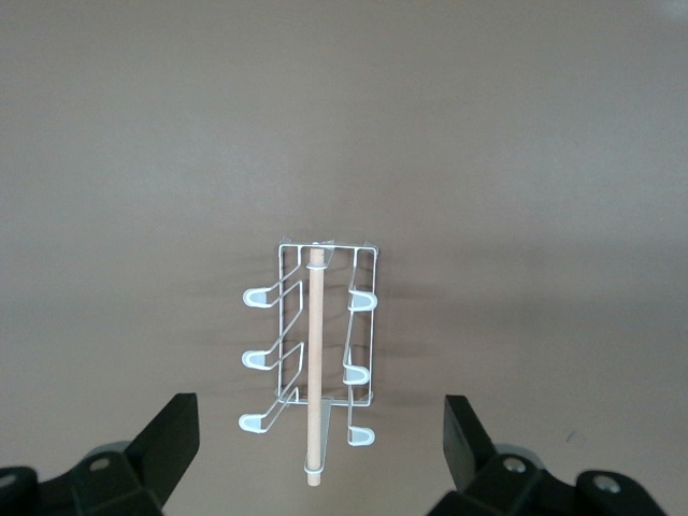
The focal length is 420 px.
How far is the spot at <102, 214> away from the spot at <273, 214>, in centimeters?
Looks like 24.1 cm.
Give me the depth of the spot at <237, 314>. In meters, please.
Roughly 0.593 m.
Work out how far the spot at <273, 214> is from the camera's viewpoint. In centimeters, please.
57.2 cm.
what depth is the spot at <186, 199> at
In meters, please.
Around 0.572 m.
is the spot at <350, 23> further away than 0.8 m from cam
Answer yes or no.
No
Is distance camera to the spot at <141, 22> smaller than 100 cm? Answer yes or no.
Yes
